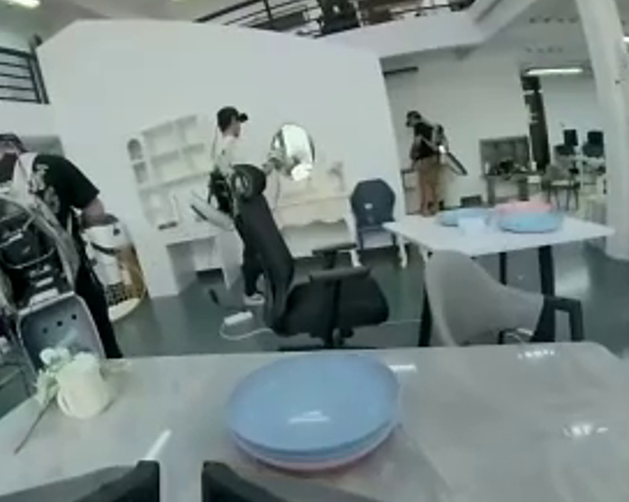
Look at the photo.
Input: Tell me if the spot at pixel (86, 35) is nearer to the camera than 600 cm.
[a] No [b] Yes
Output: b
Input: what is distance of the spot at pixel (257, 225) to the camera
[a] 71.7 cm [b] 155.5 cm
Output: b
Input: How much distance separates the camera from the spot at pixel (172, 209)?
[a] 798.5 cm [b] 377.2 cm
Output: b
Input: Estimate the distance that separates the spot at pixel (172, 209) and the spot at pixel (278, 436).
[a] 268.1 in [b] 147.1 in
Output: b
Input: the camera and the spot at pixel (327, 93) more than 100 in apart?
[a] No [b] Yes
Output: b
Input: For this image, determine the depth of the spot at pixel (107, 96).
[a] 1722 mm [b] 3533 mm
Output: b
